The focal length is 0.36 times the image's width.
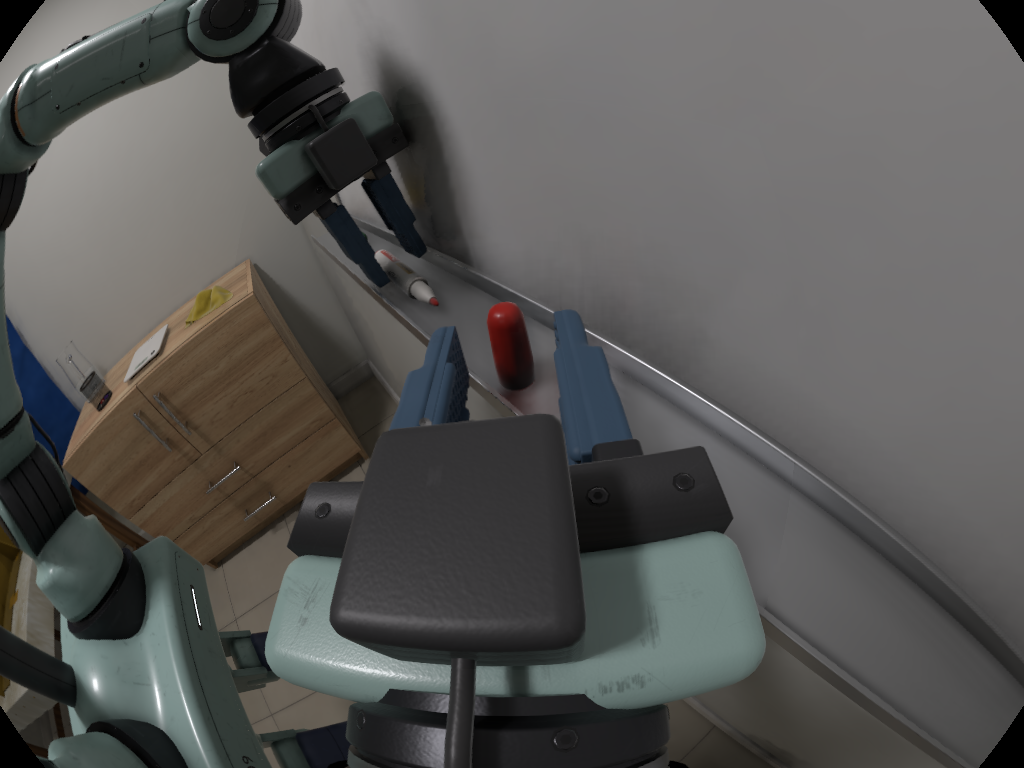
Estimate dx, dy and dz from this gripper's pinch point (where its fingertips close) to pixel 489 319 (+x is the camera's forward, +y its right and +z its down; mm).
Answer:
(-1, -9, -11)

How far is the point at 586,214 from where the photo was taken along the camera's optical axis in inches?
5.56

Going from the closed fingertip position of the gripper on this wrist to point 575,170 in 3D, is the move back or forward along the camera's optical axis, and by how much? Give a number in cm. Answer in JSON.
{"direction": "back", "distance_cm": 2.7}

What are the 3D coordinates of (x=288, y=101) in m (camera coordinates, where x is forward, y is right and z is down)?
(0.135, -0.127, -0.161)

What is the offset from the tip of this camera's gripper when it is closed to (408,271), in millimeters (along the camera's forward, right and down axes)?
(100, -76, -68)

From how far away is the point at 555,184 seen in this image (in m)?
0.14

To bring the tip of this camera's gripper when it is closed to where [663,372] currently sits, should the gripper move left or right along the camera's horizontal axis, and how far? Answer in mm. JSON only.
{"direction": "right", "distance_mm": 70}

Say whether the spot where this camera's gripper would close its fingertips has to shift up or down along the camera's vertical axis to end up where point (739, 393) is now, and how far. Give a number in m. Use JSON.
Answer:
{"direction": "down", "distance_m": 0.021}

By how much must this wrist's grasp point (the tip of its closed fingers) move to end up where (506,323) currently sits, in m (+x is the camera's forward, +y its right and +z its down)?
(-0.004, -0.001, -0.009)

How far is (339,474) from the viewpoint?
131.6 centimetres

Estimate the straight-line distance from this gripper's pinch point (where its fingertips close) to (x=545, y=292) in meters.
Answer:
0.06

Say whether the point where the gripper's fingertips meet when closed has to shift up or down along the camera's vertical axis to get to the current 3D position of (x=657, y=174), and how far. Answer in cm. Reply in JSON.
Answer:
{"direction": "up", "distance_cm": 5.5}

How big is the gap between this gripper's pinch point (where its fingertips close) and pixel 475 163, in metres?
0.11

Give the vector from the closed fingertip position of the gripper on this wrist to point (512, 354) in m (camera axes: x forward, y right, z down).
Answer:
(0.007, 0.001, 0.004)

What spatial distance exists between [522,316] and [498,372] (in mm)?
33

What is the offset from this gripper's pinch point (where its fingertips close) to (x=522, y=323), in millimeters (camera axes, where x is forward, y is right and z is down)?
(1, 6, -10)

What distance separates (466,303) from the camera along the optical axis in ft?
0.80

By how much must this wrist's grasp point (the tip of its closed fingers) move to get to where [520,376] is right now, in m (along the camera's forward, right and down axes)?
(0.017, 0.005, 0.013)

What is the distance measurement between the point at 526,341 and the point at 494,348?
0.01m

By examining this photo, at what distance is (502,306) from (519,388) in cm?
4.4
